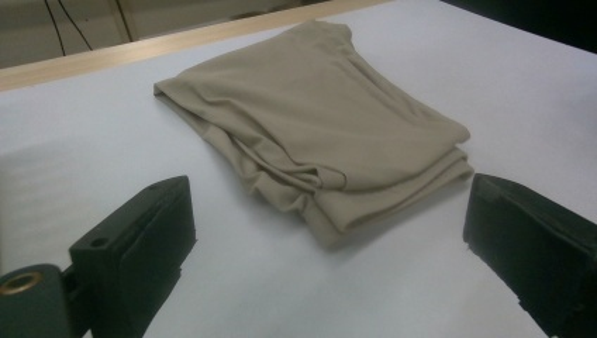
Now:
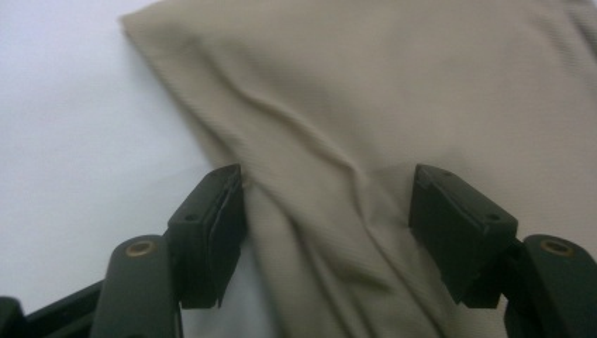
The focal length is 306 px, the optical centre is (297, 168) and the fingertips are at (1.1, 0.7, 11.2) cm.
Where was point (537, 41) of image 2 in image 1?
[333, 69]
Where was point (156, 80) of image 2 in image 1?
[172, 111]
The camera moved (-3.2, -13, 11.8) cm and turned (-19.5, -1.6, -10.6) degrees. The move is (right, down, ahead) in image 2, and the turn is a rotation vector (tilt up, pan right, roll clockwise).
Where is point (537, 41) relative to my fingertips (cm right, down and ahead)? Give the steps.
Same point in image 1: (333, 69)
Lens distortion: small
Corrected for the turn = (333, 69) rotated by (19.5, 1.6, 10.6) degrees = (382, -55)
Parallax in x = 382 - 537 = -155 px
Pixels from centre = 382 - 297 = 85 px
Depth = (focal length * move right - pixels from centre * move ahead) / parallax = (306 * (-3.2) - 85 * 11.8) / (-155) = (-979.2 - 1003) / (-155) = -1982.2 / (-155) = 12.8 cm
Right of the camera ~ 10.2 cm
Down from the camera ~ -5.4 cm
Offset = (right, down, depth) - fingertips = (10.2, -5.4, 12.8) - (1.1, 0.7, 11.2) = (9.1, -6.1, 1.6) cm
Between the fingers? no
